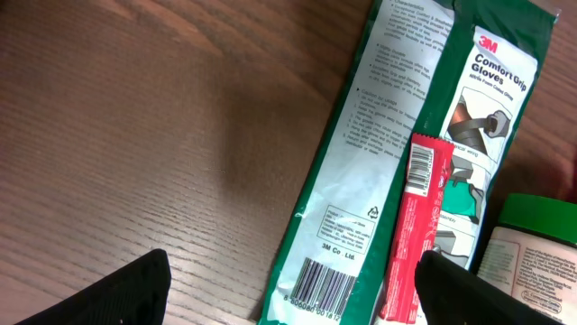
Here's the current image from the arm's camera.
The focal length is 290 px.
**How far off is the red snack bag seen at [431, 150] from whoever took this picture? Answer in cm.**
The camera is 19.6 cm from the red snack bag seen at [431, 150].

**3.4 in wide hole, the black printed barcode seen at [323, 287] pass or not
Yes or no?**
Yes.

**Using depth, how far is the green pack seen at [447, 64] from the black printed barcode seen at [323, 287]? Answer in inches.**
About 6.8 in, straight-line.

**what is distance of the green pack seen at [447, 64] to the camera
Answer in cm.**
20.0 cm.

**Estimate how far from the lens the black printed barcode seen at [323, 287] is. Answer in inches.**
Around 7.5 in.

